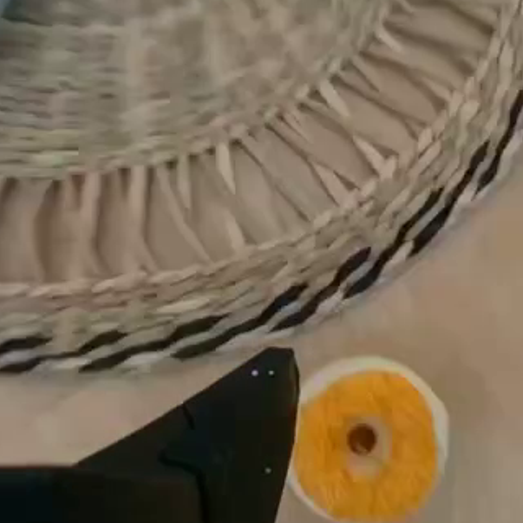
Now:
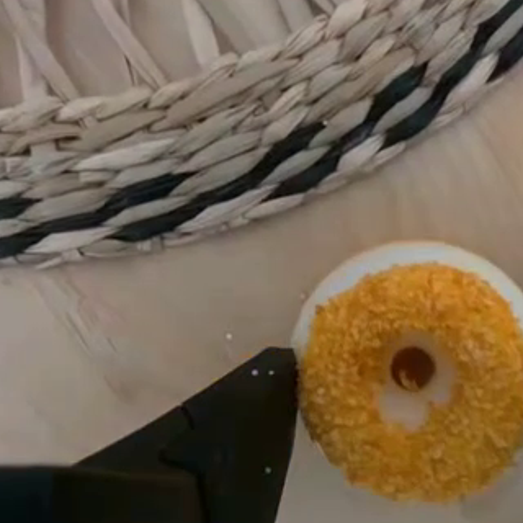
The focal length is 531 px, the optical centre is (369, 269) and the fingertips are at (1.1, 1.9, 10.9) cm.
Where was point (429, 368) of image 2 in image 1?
[373, 439]
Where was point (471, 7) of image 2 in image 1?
[396, 215]
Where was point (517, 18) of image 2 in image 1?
[423, 220]
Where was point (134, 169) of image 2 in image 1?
[189, 313]
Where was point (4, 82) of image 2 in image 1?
[114, 263]
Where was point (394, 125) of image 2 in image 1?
[352, 284]
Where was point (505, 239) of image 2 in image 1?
[423, 353]
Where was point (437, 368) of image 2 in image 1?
[378, 438]
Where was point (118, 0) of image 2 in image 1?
[187, 218]
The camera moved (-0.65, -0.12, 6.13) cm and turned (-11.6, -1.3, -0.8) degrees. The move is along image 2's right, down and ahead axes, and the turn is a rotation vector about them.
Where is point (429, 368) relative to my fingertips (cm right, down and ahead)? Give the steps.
In image 1: (373, 439)
Lens distortion: small
Corrected for the turn = (373, 439) rotated by (11.6, 1.3, 0.8) degrees = (383, 326)
Disparity in x = 383 - 429 = -46 px
Pixels from centre = 383 - 369 = 14 px
Depth = (focal length · move right - pixels from centre · move ahead) / disparity = (531 · (-0.65) - 14 · 6.13) / (-46) = (-345.15 - 85.82) / (-46) = -430.97 / (-46) = 9.4 cm
Right of the camera = (x - centre x) · depth / focal length = (429 - 369) · 9.4 / 531 = 1.1 cm
Down from the camera = (y - centre y) · depth / focal length = (368 - 269) · 9.4 / 531 = 1.8 cm
From the fingertips = (right, down, depth) - fingertips = (1.1, 1.8, 9.4) - (1.1, 1.9, 10.9) = (0.0, -0.1, -1.5) cm
Between the fingers? yes
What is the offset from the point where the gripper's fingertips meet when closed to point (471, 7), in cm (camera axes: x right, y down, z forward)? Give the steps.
In image 1: (396, 215)
Lens distortion: small
Corrected for the turn = (396, 215) rotated by (11.6, 1.3, 0.8) degrees = (411, 103)
Disparity in y = 103 - 7 = 96 px
Pixels from centre = 103 - 269 = -166 px
Depth = (focal length · move down - pixels from centre · move ahead) / disparity = (531 · (-0.12) - (-166) · 6.13) / 96 = (-63.72 - (-1017.58)) / 96 = 953.86 / 96 = 9.9 cm
Right of the camera = (x - centre x) · depth / focal length = (471 - 369) · 9.9 / 531 = 1.9 cm
Down from the camera = (y - centre y) · depth / focal length = (7 - 269) · 9.9 / 531 = -4.9 cm
From the fingertips = (right, down, depth) - fingertips = (1.9, -4.9, 9.9) - (1.1, 1.9, 10.9) = (0.8, -6.8, -1.0) cm
Between the fingers? no
